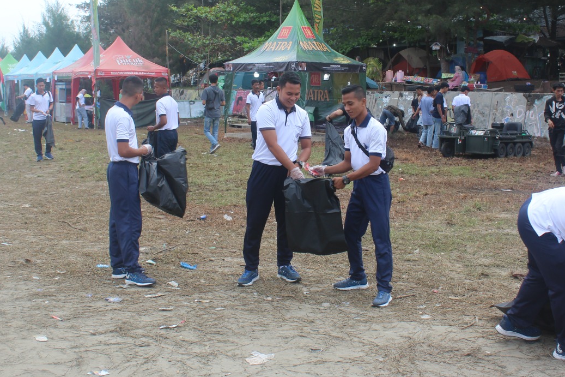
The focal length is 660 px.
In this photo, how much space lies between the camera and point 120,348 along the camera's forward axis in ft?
14.3

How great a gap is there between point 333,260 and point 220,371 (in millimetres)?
2797

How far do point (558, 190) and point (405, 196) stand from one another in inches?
236

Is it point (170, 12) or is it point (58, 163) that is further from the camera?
point (170, 12)

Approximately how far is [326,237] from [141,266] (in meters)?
1.90

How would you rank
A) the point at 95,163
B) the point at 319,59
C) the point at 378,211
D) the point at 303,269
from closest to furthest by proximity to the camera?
the point at 378,211 < the point at 303,269 < the point at 95,163 < the point at 319,59

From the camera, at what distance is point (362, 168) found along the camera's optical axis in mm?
5046

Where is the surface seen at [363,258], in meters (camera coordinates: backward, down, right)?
(-6.83, 0.72, 0.84)

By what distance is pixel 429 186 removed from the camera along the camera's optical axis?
1097 cm

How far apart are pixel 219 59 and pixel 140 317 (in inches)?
1154

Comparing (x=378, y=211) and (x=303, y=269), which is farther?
(x=303, y=269)

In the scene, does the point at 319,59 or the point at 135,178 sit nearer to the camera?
the point at 135,178

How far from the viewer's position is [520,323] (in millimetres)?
4453

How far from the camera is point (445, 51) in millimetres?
25981

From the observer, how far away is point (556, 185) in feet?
34.8

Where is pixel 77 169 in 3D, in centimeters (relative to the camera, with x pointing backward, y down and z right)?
(-1323, -38, -408)

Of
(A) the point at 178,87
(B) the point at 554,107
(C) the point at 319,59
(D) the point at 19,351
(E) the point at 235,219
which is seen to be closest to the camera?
(D) the point at 19,351

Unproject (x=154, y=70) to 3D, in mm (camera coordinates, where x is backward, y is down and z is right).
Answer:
(-25140, -4512, -4903)

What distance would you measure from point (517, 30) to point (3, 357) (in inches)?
1159

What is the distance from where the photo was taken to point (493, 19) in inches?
1096

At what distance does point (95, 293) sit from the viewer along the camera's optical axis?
5.55 m

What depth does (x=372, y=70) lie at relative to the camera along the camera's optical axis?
26847 mm

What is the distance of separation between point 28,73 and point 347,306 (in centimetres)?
3104
